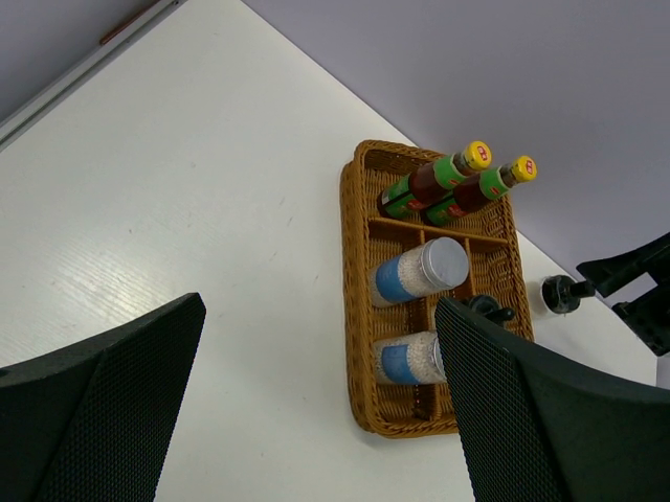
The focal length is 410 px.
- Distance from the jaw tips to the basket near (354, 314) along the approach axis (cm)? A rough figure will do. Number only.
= 19
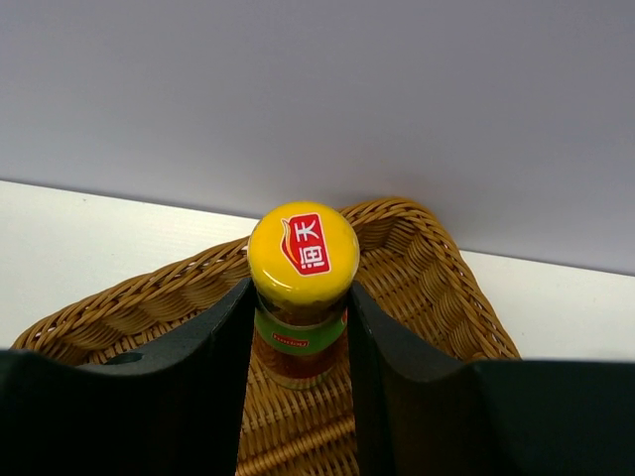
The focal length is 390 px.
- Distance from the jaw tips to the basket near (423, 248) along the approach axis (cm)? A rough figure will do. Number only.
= 9
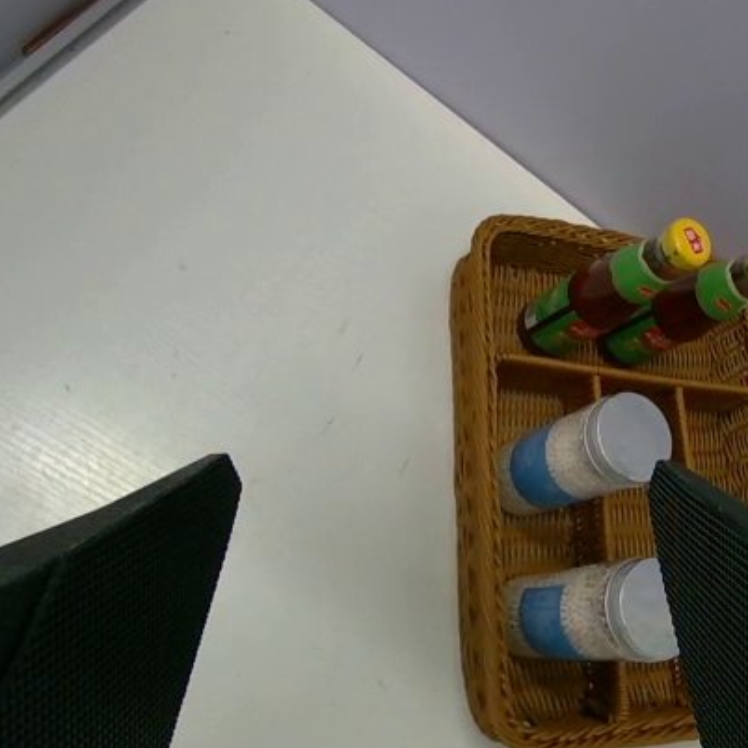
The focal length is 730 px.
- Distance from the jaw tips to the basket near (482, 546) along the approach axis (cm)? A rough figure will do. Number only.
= 15
